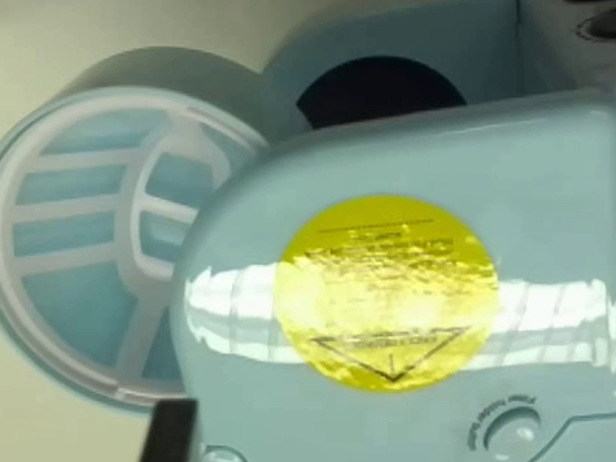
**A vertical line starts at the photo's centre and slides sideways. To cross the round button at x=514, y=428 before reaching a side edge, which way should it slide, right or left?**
right

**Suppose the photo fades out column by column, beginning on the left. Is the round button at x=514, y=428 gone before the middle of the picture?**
no

